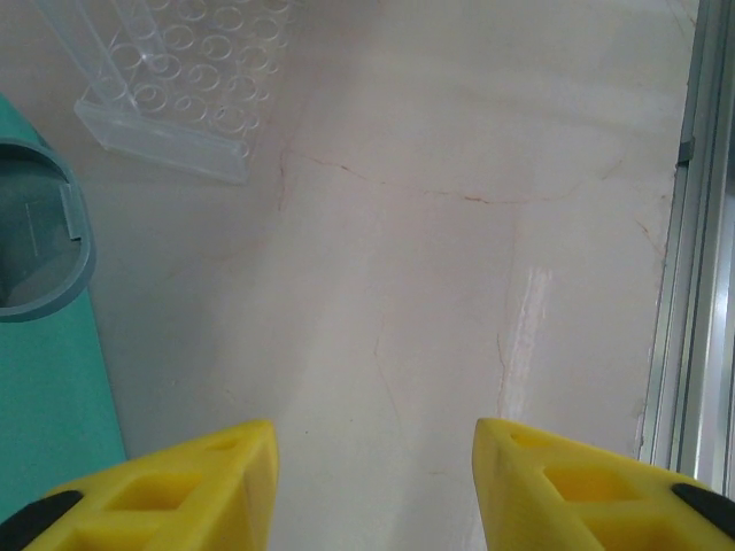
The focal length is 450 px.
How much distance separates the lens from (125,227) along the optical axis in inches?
8.85

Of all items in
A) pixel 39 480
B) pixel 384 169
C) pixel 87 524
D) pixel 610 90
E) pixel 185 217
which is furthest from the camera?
pixel 610 90

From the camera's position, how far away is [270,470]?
0.294 feet

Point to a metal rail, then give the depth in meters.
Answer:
(689, 287), 0.262 meters

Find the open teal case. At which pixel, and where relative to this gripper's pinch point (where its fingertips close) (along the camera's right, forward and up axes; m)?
(40,276), offset (-0.085, 0.020, 0.035)

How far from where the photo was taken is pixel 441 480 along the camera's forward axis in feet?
0.696

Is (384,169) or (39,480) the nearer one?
(39,480)

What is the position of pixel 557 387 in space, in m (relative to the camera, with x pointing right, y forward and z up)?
(0.098, 0.233, -0.058)

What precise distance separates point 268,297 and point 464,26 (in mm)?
217

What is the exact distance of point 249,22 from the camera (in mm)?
269

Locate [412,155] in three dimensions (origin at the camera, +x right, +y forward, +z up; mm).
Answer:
(26, 259, 69)

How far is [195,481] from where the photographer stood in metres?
0.070

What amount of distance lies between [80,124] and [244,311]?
0.135 metres

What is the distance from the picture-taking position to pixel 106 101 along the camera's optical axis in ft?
0.688

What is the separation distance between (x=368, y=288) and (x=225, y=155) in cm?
9.5

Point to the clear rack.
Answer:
(172, 92)

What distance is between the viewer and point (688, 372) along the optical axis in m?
0.246

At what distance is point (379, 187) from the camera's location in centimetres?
25.1

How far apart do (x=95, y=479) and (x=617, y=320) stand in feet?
0.834

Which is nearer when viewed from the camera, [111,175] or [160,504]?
[160,504]
